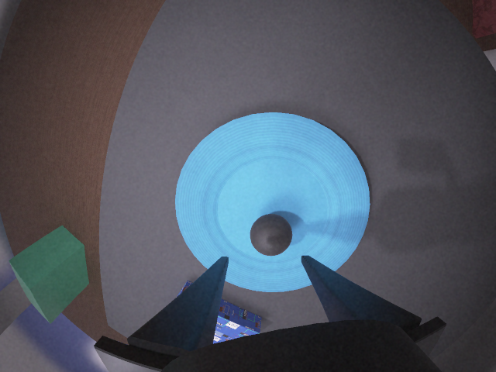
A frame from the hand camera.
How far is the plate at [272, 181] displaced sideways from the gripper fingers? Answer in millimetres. Approximately 11 millimetres right.
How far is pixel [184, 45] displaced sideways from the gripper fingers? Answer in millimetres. Approximately 74 millimetres left.
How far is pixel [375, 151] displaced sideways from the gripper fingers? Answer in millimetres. Approximately 113 millimetres right.
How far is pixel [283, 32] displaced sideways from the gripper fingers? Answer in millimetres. Approximately 21 millimetres right.
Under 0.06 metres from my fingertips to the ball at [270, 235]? Yes
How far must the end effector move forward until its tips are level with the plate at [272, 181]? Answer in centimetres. Roughly 6.6 centimetres.
